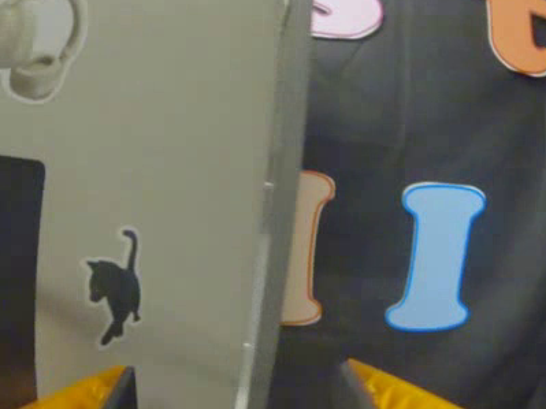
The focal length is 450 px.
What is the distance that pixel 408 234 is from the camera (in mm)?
789

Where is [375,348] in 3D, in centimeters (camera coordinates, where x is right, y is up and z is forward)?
(20.4, -31.7, 79.9)

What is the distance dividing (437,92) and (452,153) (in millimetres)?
137

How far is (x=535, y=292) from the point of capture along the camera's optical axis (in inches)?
30.29

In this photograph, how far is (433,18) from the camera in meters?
0.782

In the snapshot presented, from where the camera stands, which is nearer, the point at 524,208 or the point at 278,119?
the point at 278,119

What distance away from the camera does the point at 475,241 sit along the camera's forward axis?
0.779m

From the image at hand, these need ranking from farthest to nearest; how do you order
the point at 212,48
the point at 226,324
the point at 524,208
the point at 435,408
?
the point at 524,208, the point at 226,324, the point at 212,48, the point at 435,408

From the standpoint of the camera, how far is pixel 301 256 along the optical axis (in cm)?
79.4

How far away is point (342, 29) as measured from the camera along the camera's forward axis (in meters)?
0.796

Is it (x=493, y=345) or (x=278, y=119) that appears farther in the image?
(x=493, y=345)

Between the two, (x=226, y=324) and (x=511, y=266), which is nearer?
(x=226, y=324)

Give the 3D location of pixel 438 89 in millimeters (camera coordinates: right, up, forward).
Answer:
(325, 247, 780)

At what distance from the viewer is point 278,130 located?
0.309 meters

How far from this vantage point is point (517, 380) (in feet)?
2.643

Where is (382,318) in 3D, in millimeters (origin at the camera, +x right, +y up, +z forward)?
(212, -246, 796)

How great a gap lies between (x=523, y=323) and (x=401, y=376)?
0.285m

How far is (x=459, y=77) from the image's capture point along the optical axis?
77.5 cm

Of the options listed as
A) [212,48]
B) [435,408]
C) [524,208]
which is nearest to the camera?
[435,408]

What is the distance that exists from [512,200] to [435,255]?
7.82 inches

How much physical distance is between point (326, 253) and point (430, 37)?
1.730ft

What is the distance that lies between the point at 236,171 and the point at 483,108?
2.247ft

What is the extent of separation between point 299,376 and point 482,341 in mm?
383
